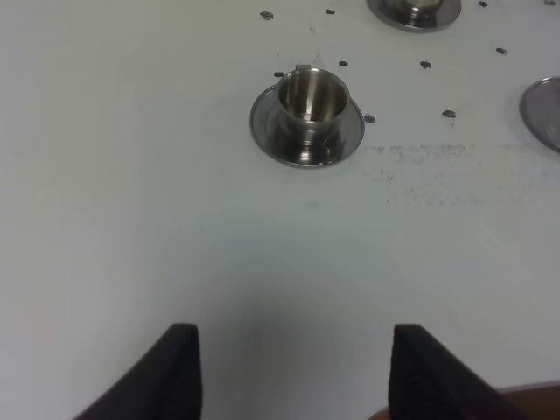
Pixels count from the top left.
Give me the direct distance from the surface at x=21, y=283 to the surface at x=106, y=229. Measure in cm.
approx. 5.6 cm
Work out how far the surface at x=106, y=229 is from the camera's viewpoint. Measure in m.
approx. 0.335 m
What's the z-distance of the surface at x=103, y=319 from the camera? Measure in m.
approx. 0.300 m
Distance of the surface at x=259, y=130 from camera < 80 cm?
yes
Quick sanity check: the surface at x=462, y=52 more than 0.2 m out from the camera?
yes
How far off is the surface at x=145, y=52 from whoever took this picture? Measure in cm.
approx. 43.7 cm
